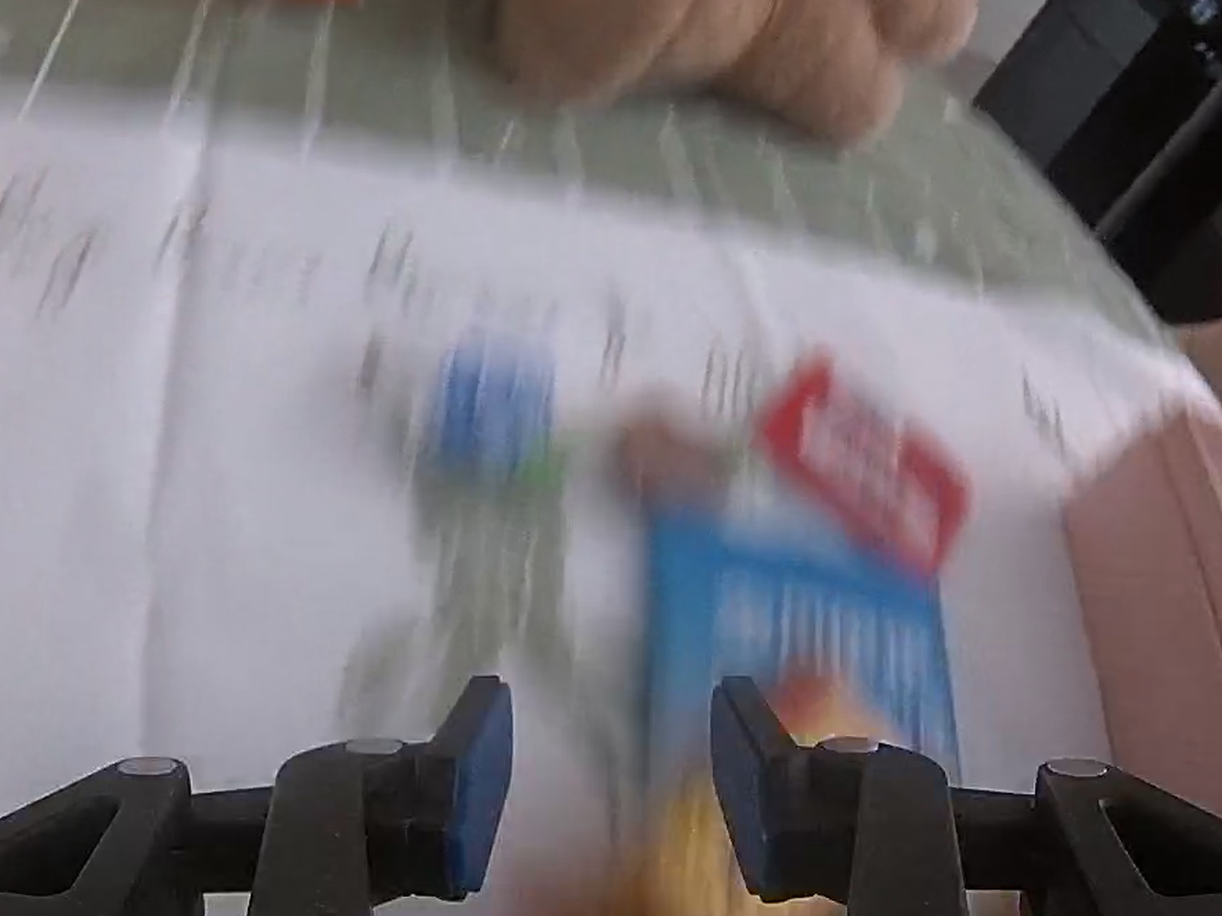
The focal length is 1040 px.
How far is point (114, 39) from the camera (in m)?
0.298
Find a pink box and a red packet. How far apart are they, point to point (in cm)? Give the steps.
Pink box: pixel (1197, 709), depth ≈ 26.3 cm
Red packet: pixel (882, 478), depth ≈ 31.1 cm
Offset across the image ≈ 11.3 cm
Depth offset = 31.1 - 26.3 = 4.8 cm
Distance = sqrt(offset across the image^2 + depth offset^2) = sqrt(11.3^2 + 4.8^2) = 12.3 cm
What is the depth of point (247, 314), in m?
0.255
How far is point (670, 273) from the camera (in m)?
0.338
